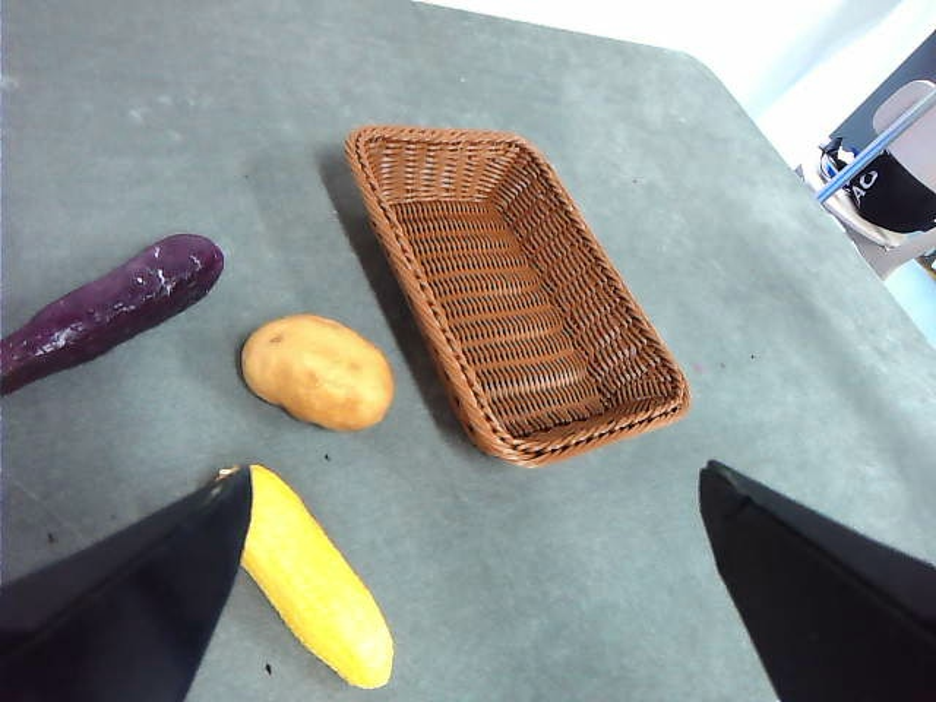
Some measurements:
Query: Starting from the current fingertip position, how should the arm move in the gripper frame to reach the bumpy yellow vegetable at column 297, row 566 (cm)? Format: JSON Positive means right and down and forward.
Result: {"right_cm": -9.0, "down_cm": 14.5, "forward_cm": 15.8}
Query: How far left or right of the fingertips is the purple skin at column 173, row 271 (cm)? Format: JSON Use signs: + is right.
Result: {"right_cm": -18.2}
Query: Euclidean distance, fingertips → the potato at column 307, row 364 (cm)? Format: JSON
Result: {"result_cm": 27.3}
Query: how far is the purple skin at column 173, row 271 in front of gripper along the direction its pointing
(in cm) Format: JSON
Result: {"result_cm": 27.5}
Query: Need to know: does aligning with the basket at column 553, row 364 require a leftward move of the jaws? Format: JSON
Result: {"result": false}
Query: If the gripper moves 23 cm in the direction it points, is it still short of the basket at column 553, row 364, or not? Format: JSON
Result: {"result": true}
